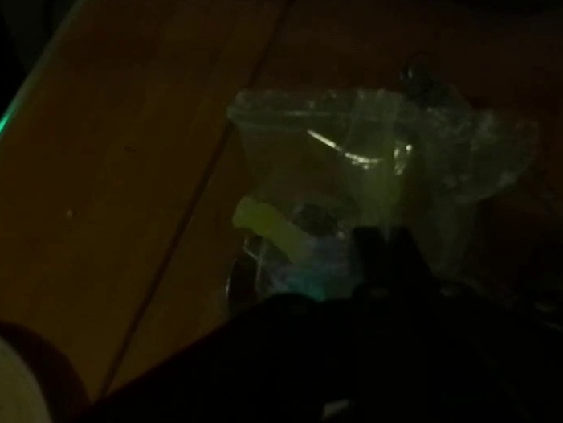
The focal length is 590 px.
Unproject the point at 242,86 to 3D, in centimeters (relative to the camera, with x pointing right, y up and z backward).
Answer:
(-1.8, 5.7, -26.9)

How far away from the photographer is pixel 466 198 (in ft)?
0.58

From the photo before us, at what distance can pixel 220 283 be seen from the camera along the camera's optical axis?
246mm

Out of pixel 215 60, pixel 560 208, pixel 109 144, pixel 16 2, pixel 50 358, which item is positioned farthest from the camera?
pixel 16 2

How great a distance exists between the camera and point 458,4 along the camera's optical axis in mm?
310

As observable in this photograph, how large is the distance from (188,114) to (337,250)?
0.377ft

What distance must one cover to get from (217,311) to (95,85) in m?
0.11

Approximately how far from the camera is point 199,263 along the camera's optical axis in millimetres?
246

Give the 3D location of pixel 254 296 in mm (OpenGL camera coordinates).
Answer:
(-11, -33, -227)

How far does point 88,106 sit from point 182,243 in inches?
2.79

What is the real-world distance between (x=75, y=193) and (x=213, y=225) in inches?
2.28

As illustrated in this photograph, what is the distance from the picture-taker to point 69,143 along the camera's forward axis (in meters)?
0.24

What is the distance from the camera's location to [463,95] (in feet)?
0.98

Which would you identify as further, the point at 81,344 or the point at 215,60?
the point at 215,60

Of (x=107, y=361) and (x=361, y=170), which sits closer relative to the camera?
(x=361, y=170)

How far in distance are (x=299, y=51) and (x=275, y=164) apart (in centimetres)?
10.9

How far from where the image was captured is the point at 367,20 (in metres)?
0.29

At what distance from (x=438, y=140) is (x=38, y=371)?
167 mm

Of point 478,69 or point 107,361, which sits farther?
point 478,69

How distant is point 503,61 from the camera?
31.1 cm

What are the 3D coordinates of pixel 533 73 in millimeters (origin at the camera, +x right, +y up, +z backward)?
(135, 74, -314)

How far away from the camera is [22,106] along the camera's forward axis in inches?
9.56

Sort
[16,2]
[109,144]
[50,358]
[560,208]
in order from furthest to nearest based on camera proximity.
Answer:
[16,2]
[560,208]
[109,144]
[50,358]
